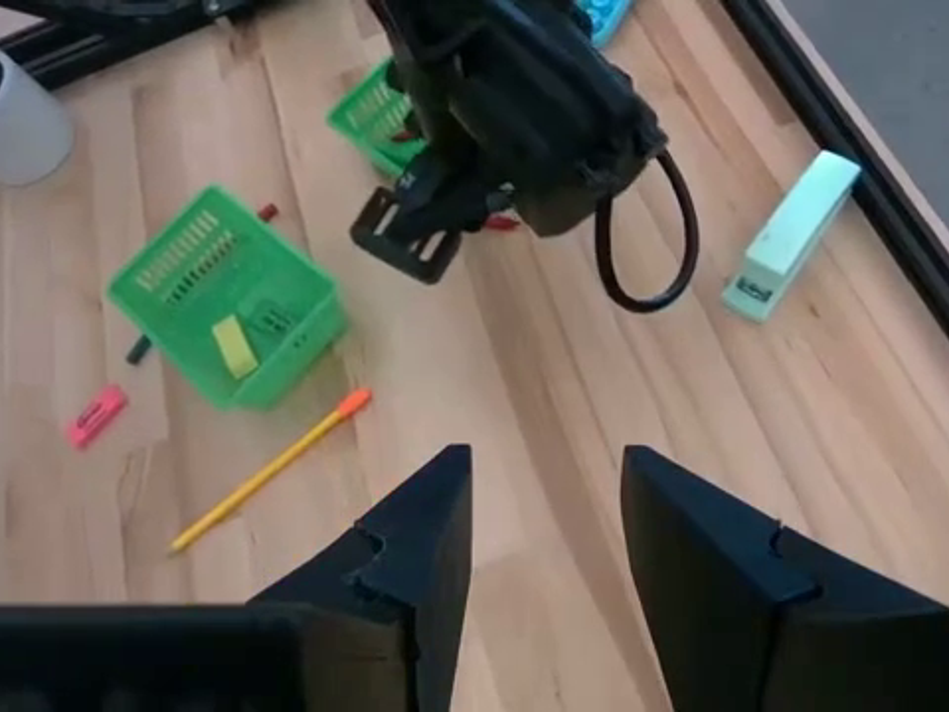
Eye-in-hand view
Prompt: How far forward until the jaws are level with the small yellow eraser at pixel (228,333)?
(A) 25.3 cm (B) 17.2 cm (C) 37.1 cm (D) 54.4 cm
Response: C

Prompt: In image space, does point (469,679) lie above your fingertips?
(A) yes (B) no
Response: B

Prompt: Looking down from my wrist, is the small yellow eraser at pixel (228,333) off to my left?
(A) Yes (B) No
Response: A

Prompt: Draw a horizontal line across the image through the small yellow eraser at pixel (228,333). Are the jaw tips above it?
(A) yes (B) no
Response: B

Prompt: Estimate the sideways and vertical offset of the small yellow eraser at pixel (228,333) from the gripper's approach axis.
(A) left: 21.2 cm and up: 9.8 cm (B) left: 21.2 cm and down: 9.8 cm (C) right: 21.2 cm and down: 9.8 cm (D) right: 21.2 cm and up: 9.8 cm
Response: B

